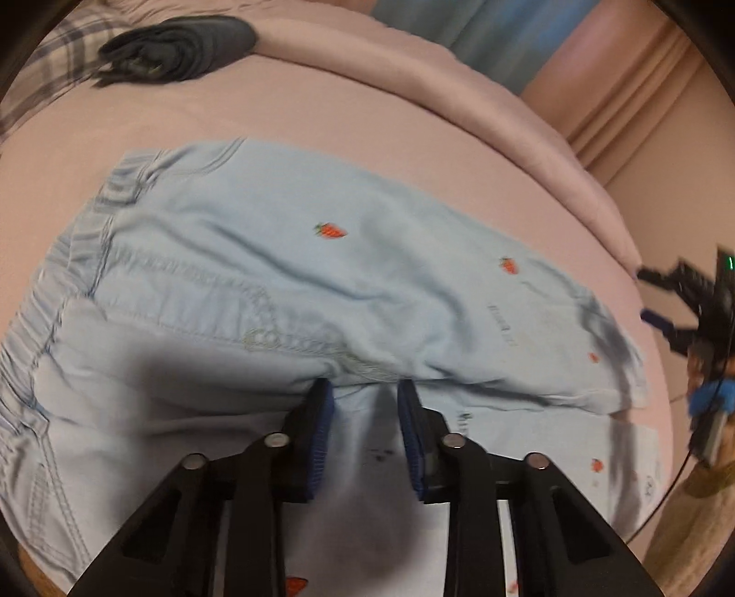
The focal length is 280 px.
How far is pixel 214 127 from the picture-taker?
7.00 inches

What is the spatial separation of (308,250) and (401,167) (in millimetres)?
168

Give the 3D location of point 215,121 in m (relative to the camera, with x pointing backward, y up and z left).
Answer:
(-0.183, 0.173, 0.131)

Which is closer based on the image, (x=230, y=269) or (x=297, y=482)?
(x=297, y=482)

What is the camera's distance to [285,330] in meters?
0.115

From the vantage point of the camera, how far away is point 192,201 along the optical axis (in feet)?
0.401

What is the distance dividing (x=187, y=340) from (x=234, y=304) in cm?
2.6

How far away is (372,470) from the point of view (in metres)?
0.110

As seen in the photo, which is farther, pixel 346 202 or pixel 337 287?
pixel 346 202

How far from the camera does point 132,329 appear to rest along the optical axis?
8.9cm

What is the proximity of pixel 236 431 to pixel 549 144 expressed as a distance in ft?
2.342

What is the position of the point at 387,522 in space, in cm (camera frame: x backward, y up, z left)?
(-10.1, -9.0, -1.1)

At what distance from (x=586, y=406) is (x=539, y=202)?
1.212ft

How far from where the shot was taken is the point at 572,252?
0.354m

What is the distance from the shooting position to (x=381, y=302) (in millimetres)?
141

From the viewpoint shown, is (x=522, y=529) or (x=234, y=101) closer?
(x=522, y=529)

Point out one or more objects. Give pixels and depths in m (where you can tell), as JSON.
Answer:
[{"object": "pink bed", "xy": [229, 109], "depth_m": 0.199}, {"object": "rolled pink duvet", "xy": [413, 77], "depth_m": 0.354}, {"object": "dark folded garment", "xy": [183, 46]}, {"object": "plaid pillow", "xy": [41, 60]}]

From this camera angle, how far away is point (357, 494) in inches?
4.06
